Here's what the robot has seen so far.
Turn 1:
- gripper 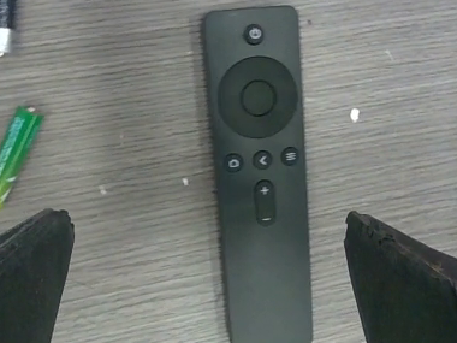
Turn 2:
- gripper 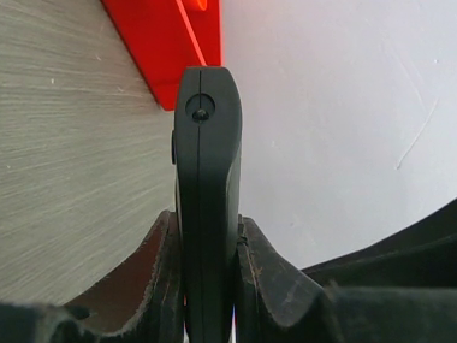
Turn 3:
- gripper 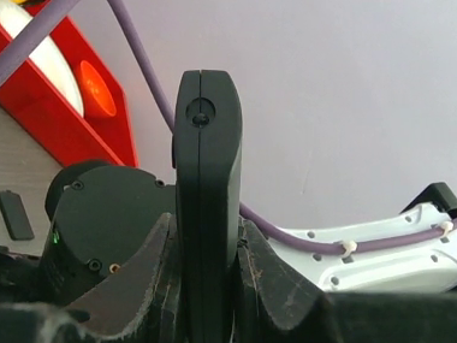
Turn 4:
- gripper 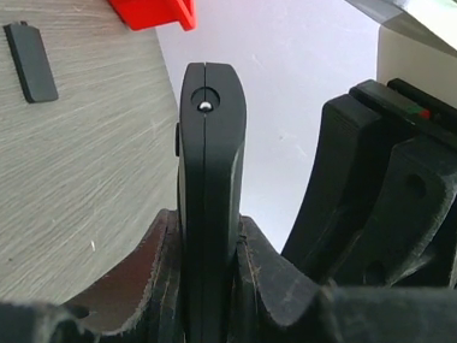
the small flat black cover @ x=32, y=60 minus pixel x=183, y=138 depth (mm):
246
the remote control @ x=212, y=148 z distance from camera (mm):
95
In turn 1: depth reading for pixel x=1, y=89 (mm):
179
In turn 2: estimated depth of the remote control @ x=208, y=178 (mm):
90
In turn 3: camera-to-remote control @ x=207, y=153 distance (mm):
90
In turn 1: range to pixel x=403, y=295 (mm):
107
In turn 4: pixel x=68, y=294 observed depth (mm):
332
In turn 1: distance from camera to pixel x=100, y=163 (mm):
193
